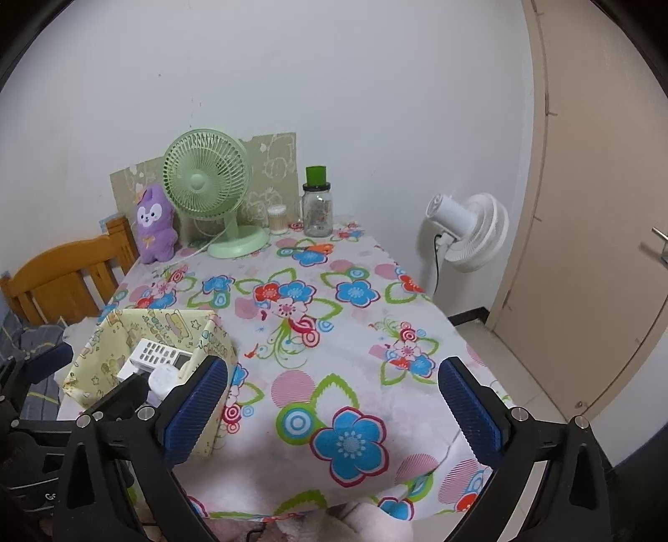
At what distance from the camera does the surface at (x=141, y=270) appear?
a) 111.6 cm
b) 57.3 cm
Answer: b
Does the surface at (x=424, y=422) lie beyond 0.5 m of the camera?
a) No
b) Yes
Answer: a
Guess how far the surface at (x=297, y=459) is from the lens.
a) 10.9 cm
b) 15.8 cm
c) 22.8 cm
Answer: c
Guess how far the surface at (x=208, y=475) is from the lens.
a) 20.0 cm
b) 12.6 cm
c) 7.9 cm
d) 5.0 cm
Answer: a
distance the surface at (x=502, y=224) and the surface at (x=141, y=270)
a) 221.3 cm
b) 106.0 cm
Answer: b
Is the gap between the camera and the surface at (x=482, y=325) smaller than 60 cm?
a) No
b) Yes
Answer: a
